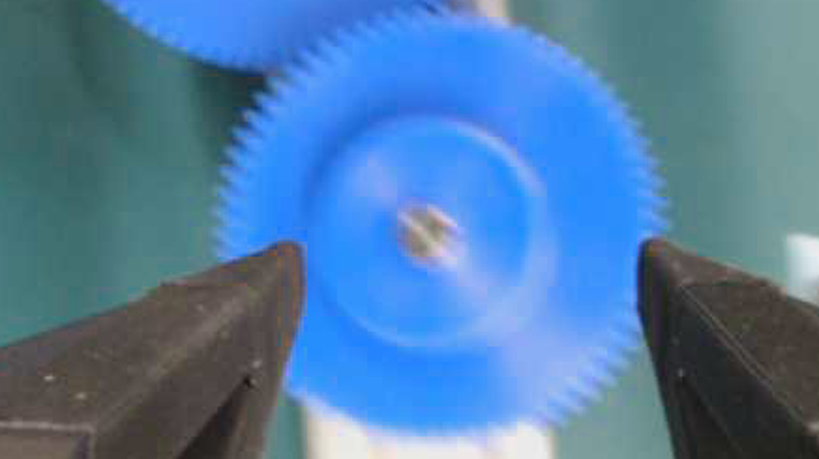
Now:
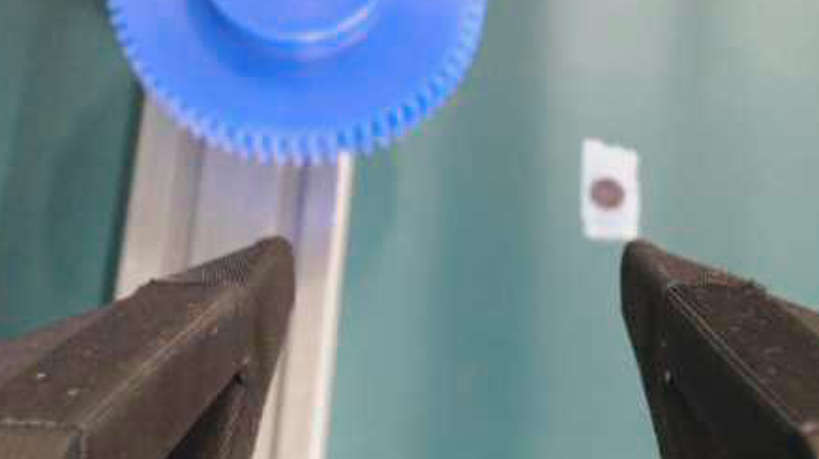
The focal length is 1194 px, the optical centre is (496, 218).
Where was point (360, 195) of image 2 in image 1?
hidden
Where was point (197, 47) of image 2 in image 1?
[343, 355]
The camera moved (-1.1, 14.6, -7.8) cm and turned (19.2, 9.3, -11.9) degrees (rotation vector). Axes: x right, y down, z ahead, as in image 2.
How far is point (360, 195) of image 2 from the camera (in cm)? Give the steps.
Same point in image 1: hidden, so can't triangulate
Depth ≈ 36.6 cm
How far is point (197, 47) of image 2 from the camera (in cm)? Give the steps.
Same point in image 1: (343, 355)
Lens distortion: small
Without the rotation = (343, 355) rotated by (-19.2, -9.3, 11.9) degrees = (39, 743)
Parallax in y = 743 - 47 = 696 px
Pixels from centre = 743 - 218 = 525 px
Depth = (focal length × move down - pixels from centre × move ahead) / parallax = (1194 × 14.6 - 525 × (-7.8)) / 696 = (17432.4 - (-4095)) / 696 = 21527.4 / 696 = 30.9 cm
